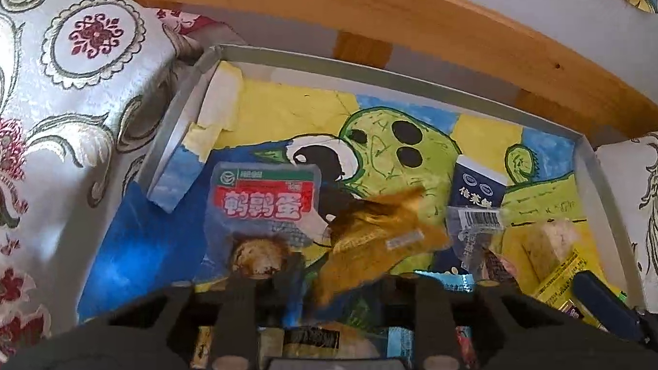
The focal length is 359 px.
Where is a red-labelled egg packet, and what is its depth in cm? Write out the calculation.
Position in the image: (263, 205)
Edges: (204, 222), (326, 225)
Size in the image = √((326 − 204)² + (225 − 222)²) = 122 px
True size ≈ 7.0 cm
Depth = focal length × true size ÷ size in the image = 359 × 7.0 ÷ 122 = 20.6 cm
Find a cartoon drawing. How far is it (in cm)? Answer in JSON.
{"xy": [381, 147], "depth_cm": 26.3}
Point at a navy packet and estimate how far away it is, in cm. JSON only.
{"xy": [475, 189], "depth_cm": 24.8}
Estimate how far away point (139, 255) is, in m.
0.158
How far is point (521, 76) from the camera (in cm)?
28.8
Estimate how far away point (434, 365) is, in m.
0.059
